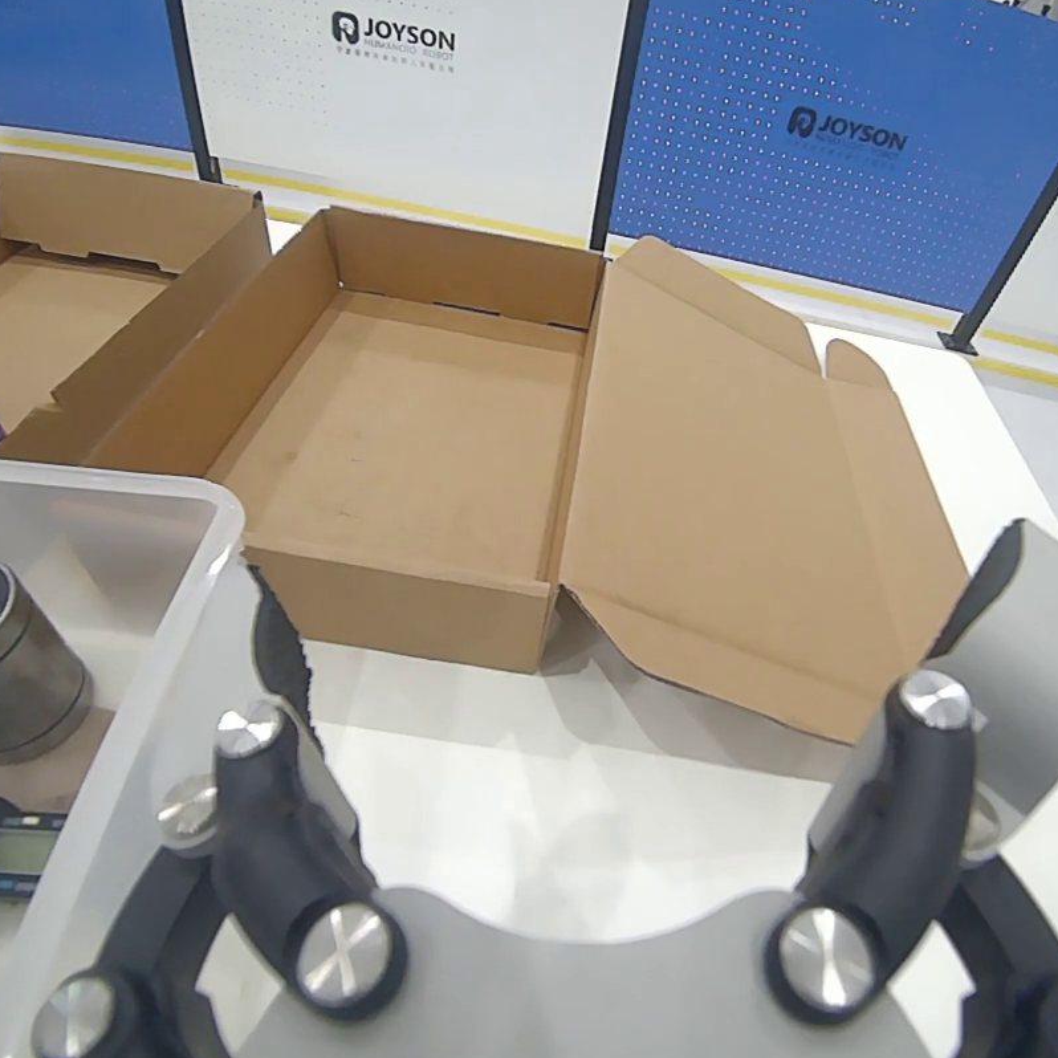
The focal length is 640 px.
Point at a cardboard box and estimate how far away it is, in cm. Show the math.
Location: (448, 427)
Endpoints: (161, 377), (949, 528)
Size in pixels = √((949 − 161)² + (528 − 377)²) = 802 px
Real size ≈ 48.3 cm
Depth = focal length × real size ÷ size in pixels = 640 × 48.3 ÷ 802 = 38.5 cm
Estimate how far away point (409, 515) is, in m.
0.362
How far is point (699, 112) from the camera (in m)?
2.027
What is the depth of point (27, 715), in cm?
22.8
